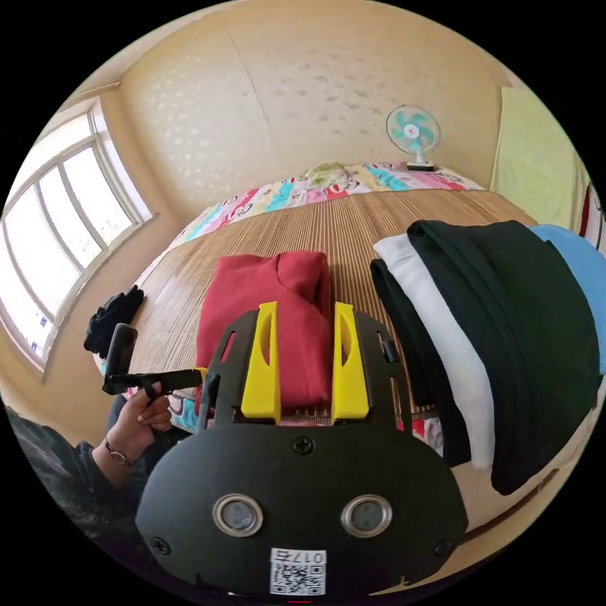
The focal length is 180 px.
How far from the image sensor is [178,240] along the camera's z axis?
42.07 inches

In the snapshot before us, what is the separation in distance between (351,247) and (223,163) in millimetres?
1535

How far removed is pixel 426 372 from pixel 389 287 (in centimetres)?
14.2

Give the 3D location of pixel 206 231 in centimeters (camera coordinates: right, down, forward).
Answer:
(-59.7, -48.3, 93.1)

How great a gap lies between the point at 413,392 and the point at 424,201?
68.9 centimetres

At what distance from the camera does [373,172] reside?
90.4 cm

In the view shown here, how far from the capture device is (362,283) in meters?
0.34

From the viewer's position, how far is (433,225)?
18.5cm

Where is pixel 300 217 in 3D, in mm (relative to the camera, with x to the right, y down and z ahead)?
(-12, -364, 643)

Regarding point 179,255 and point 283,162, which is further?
point 283,162

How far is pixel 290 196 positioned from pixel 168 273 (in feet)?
2.57

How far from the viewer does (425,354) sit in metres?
0.19

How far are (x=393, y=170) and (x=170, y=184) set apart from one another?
6.629ft

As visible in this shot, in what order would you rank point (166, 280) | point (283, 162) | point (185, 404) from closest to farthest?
1. point (185, 404)
2. point (166, 280)
3. point (283, 162)

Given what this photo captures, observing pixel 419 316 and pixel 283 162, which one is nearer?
pixel 419 316

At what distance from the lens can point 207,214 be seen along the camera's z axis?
1.26 meters

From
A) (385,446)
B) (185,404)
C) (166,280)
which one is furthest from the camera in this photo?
(166,280)

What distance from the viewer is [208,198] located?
137.4 centimetres

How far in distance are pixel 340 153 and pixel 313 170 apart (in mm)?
313

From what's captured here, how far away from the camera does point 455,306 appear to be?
143 millimetres

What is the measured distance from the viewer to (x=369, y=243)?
0.42 m

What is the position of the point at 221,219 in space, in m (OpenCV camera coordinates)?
(-0.537, -0.592, 0.998)

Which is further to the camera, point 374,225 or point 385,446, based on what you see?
point 374,225
